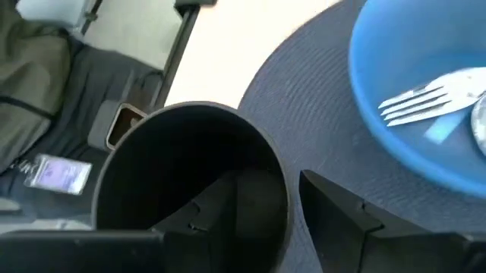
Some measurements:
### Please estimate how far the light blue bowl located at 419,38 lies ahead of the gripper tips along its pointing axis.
About 10.7 centimeters.

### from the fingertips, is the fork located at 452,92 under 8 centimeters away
No.

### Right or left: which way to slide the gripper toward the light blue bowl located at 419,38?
Right.

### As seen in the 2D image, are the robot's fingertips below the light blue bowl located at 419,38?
Yes.

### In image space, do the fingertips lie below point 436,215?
No.

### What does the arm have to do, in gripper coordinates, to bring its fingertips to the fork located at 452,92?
Right 13.9 centimeters, up 2.5 centimeters, forward 7.9 centimeters.

